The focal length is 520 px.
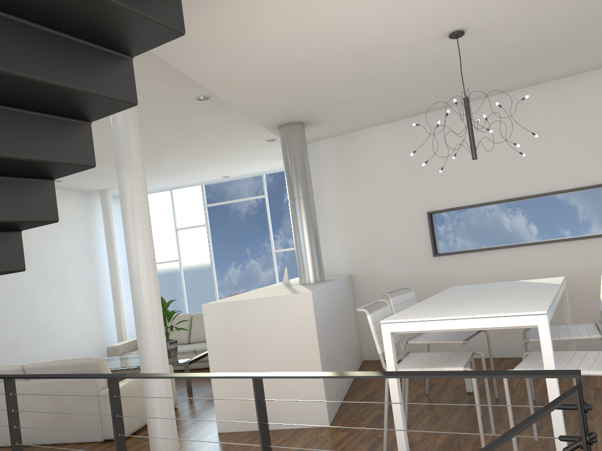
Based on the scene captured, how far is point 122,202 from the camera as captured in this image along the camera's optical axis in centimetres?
279

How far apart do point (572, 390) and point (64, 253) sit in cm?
681

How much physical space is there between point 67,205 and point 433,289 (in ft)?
16.5

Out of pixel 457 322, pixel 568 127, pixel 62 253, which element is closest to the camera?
pixel 457 322

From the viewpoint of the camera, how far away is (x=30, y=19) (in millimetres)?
1458

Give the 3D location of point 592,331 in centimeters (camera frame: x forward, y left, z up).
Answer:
(289, -161, -51)

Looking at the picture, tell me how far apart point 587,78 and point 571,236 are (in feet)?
4.04

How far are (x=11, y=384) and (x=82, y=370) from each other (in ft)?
4.37

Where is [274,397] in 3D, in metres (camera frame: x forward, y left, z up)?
(3.32, 0.17, -1.01)

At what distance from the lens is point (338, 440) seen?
298 centimetres

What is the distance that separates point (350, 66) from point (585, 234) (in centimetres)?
240

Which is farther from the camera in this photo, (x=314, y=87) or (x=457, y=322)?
(x=314, y=87)

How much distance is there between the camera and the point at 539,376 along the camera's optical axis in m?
1.25

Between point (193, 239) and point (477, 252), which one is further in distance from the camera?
point (193, 239)

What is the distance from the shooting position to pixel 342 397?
377 cm

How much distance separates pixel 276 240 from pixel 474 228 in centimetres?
387

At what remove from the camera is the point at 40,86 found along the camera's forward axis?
1.51 metres

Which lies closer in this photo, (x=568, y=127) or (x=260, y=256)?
(x=568, y=127)

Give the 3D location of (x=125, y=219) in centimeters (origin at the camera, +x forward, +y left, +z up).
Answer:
(279, 94, 10)

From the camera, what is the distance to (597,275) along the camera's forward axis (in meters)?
4.05

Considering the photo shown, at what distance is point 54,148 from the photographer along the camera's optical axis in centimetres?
177

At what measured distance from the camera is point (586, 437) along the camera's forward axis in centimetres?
112

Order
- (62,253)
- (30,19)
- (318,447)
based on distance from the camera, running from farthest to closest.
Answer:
1. (62,253)
2. (318,447)
3. (30,19)
